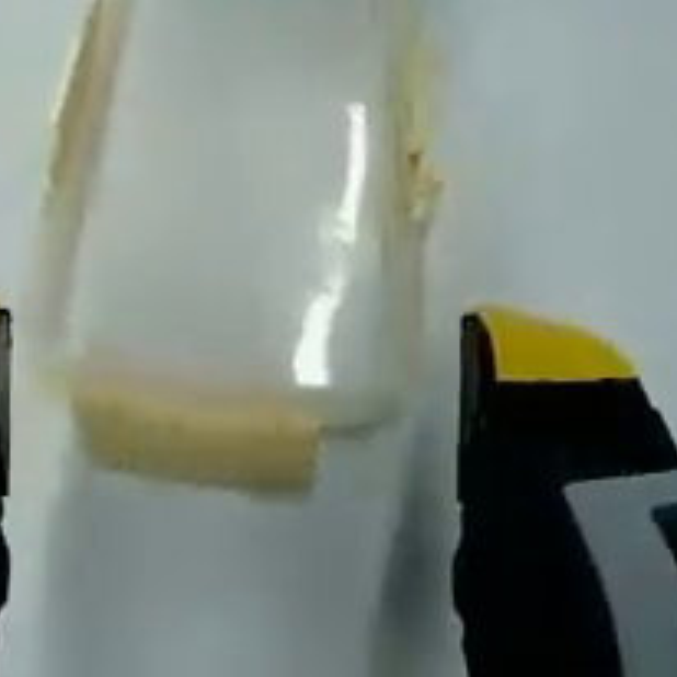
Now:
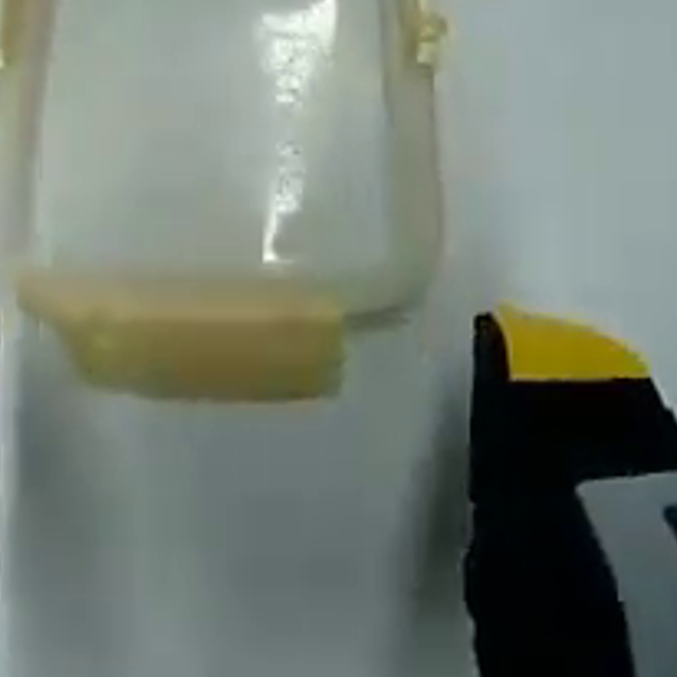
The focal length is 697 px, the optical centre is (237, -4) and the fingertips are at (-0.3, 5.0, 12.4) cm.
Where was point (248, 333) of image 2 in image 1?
[239, 433]
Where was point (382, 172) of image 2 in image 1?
[373, 311]
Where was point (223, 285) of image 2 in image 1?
[223, 392]
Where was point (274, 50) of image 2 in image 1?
[292, 197]
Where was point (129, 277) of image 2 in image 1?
[145, 377]
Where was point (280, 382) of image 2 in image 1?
[265, 477]
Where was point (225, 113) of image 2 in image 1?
[243, 248]
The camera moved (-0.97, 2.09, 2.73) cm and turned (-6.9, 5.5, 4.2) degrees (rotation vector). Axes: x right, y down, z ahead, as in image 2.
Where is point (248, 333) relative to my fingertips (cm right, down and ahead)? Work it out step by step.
Match in image 1: (239, 433)
Lens distortion: too large to triangulate
Estimated depth ≈ 14.8 cm
Right of the camera ≈ 0.2 cm
Down from the camera ≈ 7.8 cm
From the fingertips = (right, down, depth) − fingertips = (0.2, 7.8, 14.8) − (-0.3, 5.0, 12.4) = (0.5, 2.8, 2.4) cm
Between the fingers? no
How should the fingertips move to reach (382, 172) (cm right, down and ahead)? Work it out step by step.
Match in image 1: (373, 311)
Lens distortion: too large to triangulate
Estimated depth ≈ 16.4 cm
Right of the camera ≈ 3.5 cm
Down from the camera ≈ 4.3 cm
From the fingertips = (right, down, depth) − fingertips = (3.5, 4.3, 16.4) − (-0.3, 5.0, 12.4) = (3.8, -0.7, 4.0) cm
Between the fingers? no
